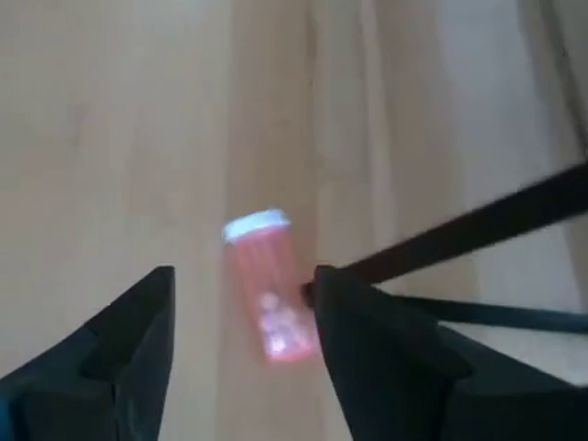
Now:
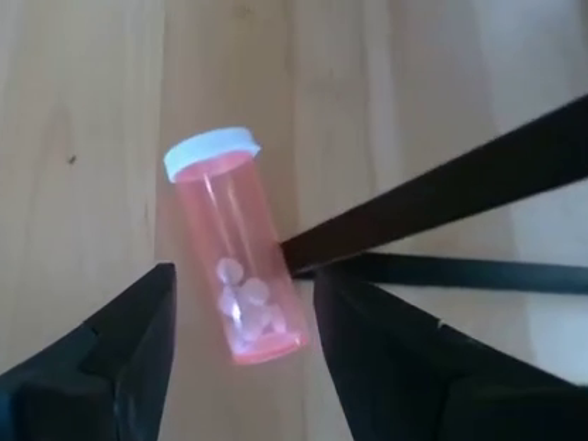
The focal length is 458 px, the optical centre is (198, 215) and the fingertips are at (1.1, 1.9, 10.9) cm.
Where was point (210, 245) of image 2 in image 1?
[255, 285]
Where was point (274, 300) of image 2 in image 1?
[299, 323]
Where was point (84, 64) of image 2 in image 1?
[174, 164]
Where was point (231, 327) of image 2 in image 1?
[268, 339]
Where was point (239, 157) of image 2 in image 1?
[275, 229]
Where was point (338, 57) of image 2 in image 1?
[349, 149]
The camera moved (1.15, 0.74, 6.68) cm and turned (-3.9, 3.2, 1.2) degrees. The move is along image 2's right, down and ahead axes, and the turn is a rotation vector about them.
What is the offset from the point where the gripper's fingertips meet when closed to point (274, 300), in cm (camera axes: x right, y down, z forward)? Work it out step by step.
Match in image 1: (299, 323)
Lens distortion: small
Without the rotation = (299, 323) rotated by (3.9, -3.2, -1.2) degrees = (273, 288)
Shift in y = 288 - 300 = -12 px
Pixels from centre = 288 - 215 = 73 px
Depth = (focal length * move down - pixels from centre * move ahead) / shift = (458 * 0.74 - 73 * 6.68) / (-12) = (338.92 - 487.64) / (-12) = -148.72 / (-12) = 12.4 cm
Right of the camera = (x - centre x) * depth / focal length = (274 - 198) * 12.4 / 458 = 2.1 cm
Down from the camera = (y - centre y) * depth / focal length = (300 - 215) * 12.4 / 458 = 2.3 cm
Offset = (right, down, depth) - fingertips = (2.1, 2.3, 12.4) - (1.1, 1.9, 10.9) = (1.0, 0.4, 1.5) cm
Is that point where the fingertips would close? maybe
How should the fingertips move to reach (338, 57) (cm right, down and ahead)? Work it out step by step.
Match in image 1: (349, 149)
Lens distortion: small
Without the rotation = (349, 149) rotated by (3.9, -3.2, -1.2) degrees = (321, 115)
Shift in y = 115 - 57 = 58 px
Pixels from centre = 115 - 215 = -100 px
Depth = (focal length * move down - pixels from centre * move ahead) / shift = (458 * 0.74 - (-100) * 6.68) / 58 = (338.92 - (-668)) / 58 = 1006.92 / 58 = 17.4 cm
Right of the camera = (x - centre x) * depth / focal length = (338 - 198) * 17.4 / 458 = 5.3 cm
Down from the camera = (y - centre y) * depth / focal length = (57 - 215) * 17.4 / 458 = -6.0 cm
Offset = (right, down, depth) - fingertips = (5.3, -6.0, 17.4) - (1.1, 1.9, 10.9) = (4.2, -7.9, 6.5) cm
Is that point where the fingertips would close? no
